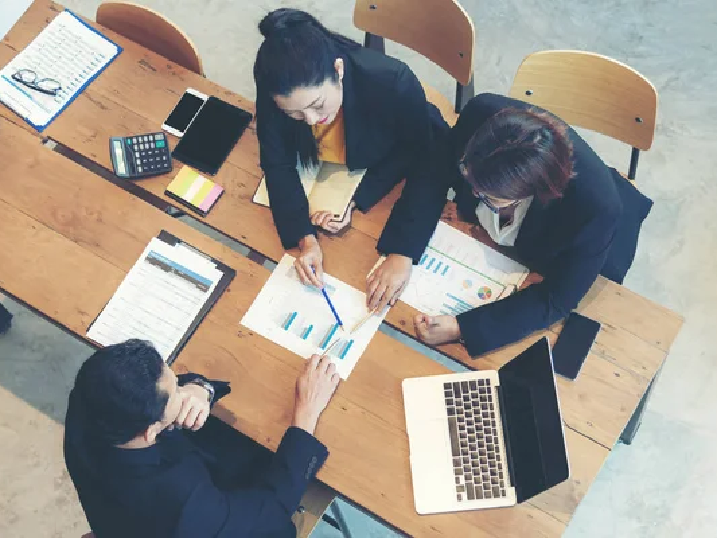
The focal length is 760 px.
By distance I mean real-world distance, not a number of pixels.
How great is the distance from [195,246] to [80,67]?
71 cm

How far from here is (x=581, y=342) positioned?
1.95 metres

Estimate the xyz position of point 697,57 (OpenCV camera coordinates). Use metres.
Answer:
(1.45, -0.91, 3.26)

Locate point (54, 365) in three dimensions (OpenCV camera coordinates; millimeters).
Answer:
(-1125, 356, 2835)

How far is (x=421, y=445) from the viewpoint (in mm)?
1868

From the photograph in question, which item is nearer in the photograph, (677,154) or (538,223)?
(538,223)

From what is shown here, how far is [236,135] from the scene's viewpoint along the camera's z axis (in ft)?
7.37

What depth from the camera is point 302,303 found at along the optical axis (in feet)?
6.69

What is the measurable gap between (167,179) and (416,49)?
909 millimetres

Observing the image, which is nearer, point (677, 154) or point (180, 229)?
point (180, 229)

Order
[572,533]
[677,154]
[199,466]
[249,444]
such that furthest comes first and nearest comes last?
1. [677,154]
2. [572,533]
3. [249,444]
4. [199,466]

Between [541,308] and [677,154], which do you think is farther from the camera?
[677,154]

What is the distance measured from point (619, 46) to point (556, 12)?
0.32 metres

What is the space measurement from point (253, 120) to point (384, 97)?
0.44 metres

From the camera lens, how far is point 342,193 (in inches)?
85.4

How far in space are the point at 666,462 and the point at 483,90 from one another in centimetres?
163

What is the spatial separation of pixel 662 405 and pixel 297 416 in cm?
151

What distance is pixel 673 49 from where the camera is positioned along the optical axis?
328cm

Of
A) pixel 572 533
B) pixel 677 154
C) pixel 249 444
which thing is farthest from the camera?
pixel 677 154

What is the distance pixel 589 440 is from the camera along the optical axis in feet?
6.13

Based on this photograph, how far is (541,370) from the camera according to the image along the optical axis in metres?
1.74

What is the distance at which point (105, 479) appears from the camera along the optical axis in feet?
5.46

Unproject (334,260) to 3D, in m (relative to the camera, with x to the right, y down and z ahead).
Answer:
(-0.07, -0.02, 2.09)
